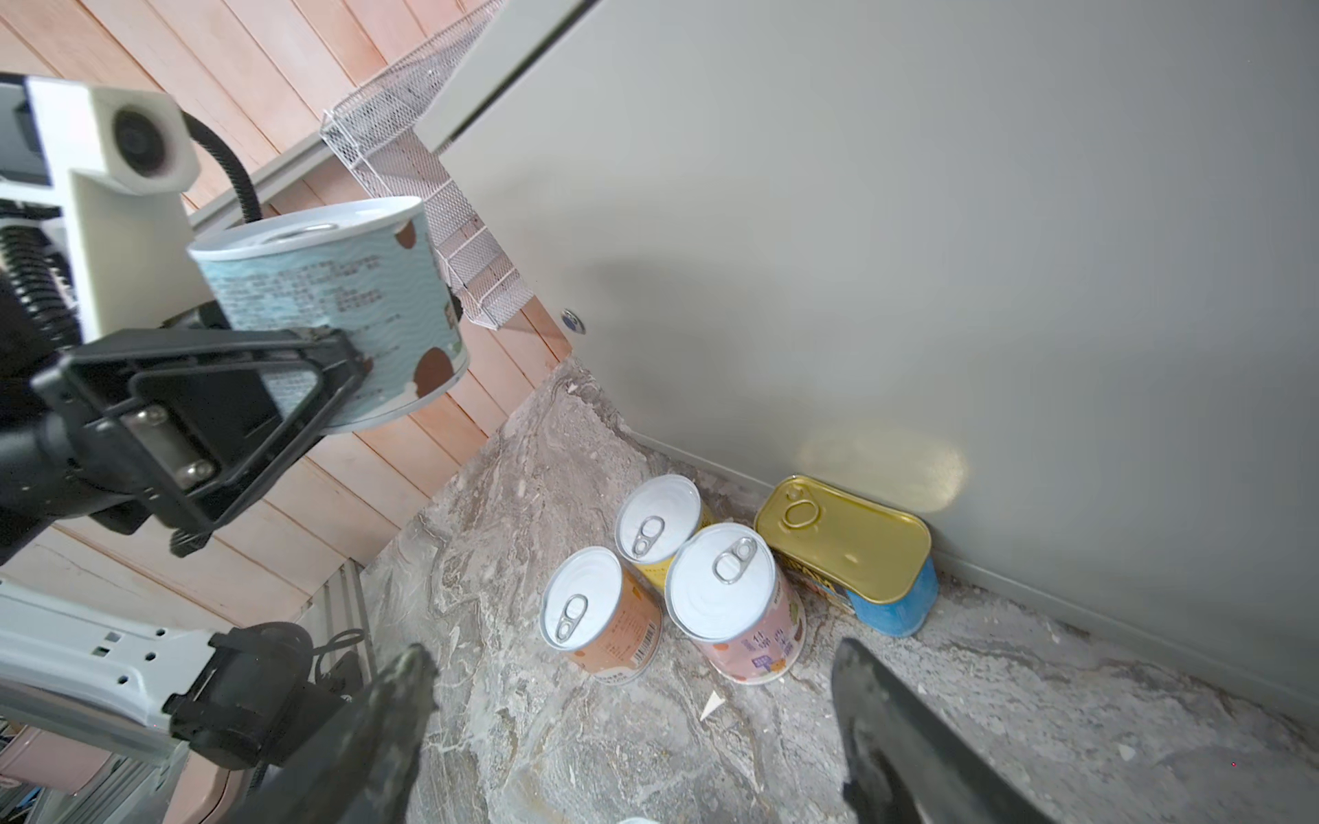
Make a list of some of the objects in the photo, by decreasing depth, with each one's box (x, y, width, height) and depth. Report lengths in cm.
- yellow tin can: [615, 474, 99, 119], 35.6 cm
- orange tin can: [539, 547, 123, 137], 32.5 cm
- pink tin can: [665, 523, 140, 162], 28.6 cm
- blue tin can: [756, 476, 182, 161], 26.1 cm

